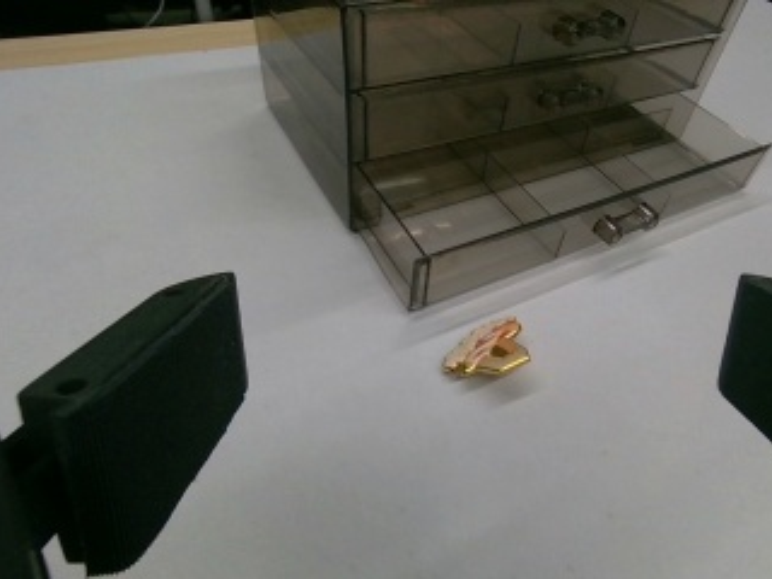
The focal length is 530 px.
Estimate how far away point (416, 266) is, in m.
0.20
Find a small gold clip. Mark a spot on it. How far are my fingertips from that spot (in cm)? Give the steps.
Where the fingertips would meet: pixel (495, 299), depth: about 11.2 cm
Small gold clip: pixel (488, 351), depth: about 20.3 cm
Forward = object depth - fingertip depth = 20.3 - 11.2 = 9.1 cm
Right of the fingertips: about 0.5 cm
Down from the fingertips: about 2.2 cm
Straight-line distance = sqrt(forward^2 + right^2 + down^2) = sqrt(9.1^2 + 0.5^2 + 2.2^2) = 9.4 cm
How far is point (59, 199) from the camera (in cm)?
24.7
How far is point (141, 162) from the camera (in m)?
0.27
